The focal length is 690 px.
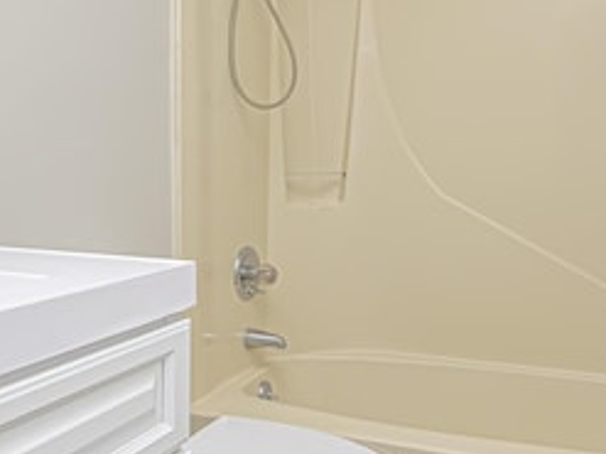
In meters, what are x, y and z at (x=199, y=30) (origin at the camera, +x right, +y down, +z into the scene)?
(-0.28, -0.53, 1.81)

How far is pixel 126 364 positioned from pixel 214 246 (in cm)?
122

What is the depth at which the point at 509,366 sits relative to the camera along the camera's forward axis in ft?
7.17

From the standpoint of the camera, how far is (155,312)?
772 mm

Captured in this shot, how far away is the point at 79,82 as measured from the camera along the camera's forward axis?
1379 mm

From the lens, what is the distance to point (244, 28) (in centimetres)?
208

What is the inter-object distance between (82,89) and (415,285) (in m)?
1.31

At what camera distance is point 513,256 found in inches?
85.9

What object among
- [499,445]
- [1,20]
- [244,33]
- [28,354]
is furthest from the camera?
[244,33]

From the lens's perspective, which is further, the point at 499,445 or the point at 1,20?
the point at 499,445

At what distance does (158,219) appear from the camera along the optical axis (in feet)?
5.50

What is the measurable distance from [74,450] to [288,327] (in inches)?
67.7

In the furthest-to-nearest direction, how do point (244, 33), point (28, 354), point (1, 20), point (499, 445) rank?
point (244, 33) → point (499, 445) → point (1, 20) → point (28, 354)

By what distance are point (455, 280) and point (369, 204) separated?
37 cm

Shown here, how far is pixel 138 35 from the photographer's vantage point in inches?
61.6

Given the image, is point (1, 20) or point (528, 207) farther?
point (528, 207)

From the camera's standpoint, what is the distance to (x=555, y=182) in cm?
213

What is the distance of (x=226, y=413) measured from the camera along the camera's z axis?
173cm

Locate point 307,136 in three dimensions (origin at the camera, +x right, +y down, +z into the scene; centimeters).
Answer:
(1, -32, 238)

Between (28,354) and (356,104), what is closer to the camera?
(28,354)

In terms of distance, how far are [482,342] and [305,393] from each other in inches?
23.2

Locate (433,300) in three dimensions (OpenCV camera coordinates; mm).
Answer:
(422, 236, 2276)

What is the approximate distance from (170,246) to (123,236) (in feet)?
0.66
